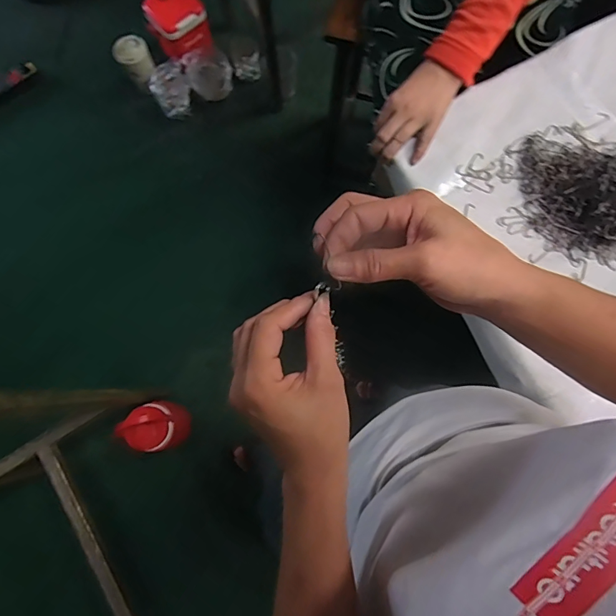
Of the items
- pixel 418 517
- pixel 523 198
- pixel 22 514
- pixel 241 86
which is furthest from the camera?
pixel 22 514

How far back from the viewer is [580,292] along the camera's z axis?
0.269 meters

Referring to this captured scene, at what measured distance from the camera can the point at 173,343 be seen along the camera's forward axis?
126.8 cm

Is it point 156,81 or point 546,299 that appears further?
point 156,81

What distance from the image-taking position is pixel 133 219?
4.014 feet

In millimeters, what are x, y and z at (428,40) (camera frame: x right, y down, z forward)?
(184, -408, 652)

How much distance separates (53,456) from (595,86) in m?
1.165

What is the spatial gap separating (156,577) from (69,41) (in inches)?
67.20

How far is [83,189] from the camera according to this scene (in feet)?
3.867

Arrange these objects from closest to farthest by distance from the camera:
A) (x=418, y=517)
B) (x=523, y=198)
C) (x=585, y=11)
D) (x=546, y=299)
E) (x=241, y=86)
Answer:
(x=546, y=299)
(x=418, y=517)
(x=523, y=198)
(x=585, y=11)
(x=241, y=86)

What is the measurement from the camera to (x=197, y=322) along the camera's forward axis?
4.257 ft

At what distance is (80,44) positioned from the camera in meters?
1.457

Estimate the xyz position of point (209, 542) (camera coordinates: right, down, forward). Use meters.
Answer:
(-0.291, 0.690, 1.256)

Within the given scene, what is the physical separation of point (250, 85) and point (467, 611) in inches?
57.11

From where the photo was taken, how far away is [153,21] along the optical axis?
4.192 ft

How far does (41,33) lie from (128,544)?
5.377ft

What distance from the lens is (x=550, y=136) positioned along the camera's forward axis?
560mm

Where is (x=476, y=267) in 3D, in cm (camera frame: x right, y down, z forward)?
(9.5, -2.3, 24.2)

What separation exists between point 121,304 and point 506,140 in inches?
41.11

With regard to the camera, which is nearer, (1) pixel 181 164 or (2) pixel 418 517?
(2) pixel 418 517

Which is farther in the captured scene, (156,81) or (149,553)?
(156,81)

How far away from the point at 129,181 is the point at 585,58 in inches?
43.08

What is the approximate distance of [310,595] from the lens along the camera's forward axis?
250 mm
